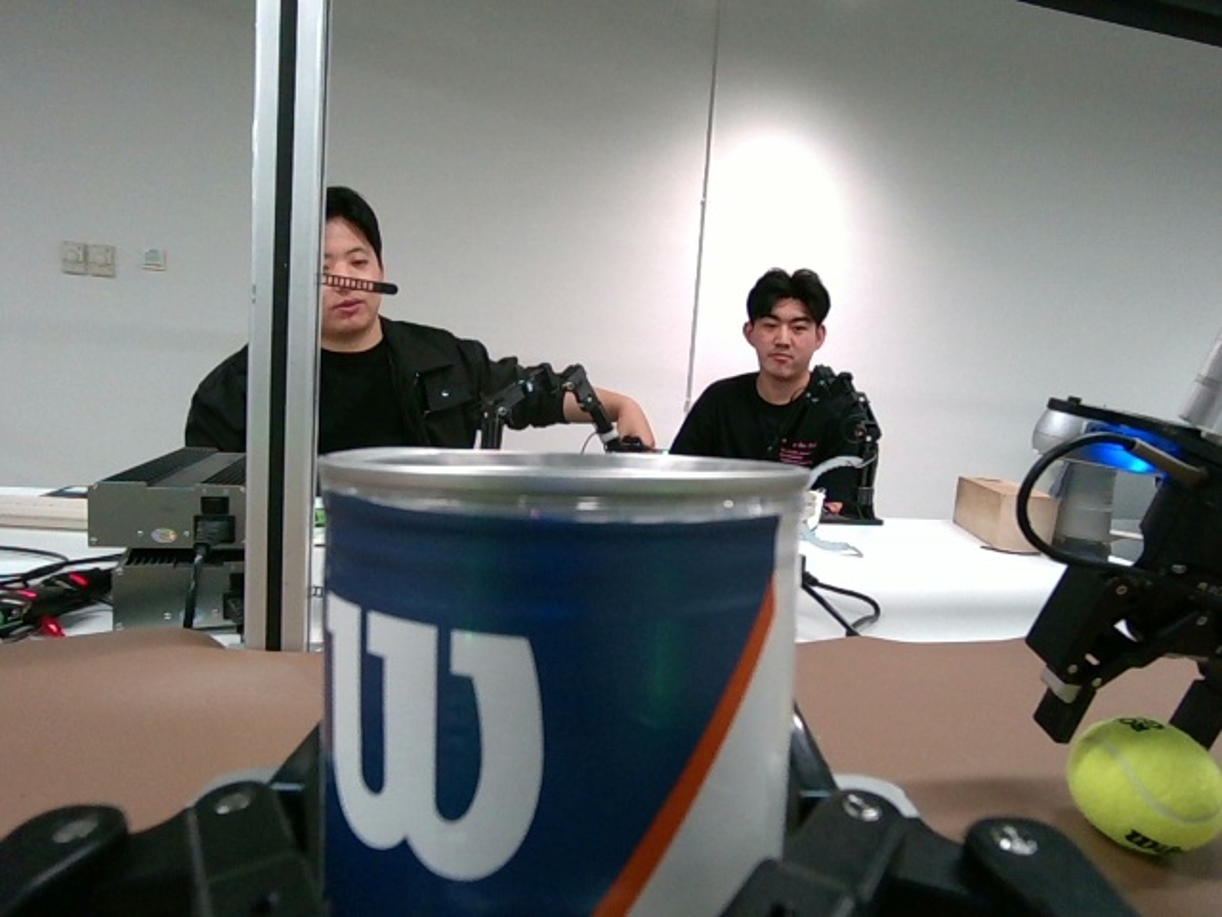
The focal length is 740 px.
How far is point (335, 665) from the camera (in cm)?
10.0
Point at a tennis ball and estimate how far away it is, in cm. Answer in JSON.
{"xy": [1142, 782], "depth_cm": 36.7}
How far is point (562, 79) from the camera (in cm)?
326.2
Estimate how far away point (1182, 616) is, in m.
0.36
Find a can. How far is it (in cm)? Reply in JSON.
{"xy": [558, 648], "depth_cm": 8.8}
